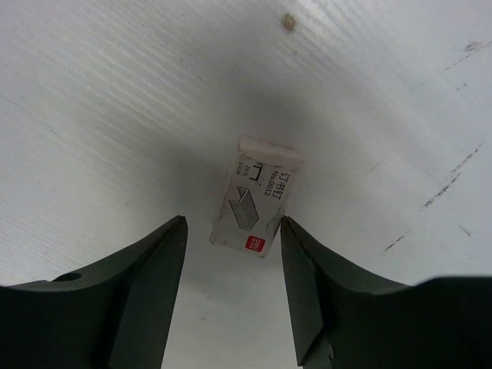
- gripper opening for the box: 0.03 meters
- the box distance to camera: 0.13 meters
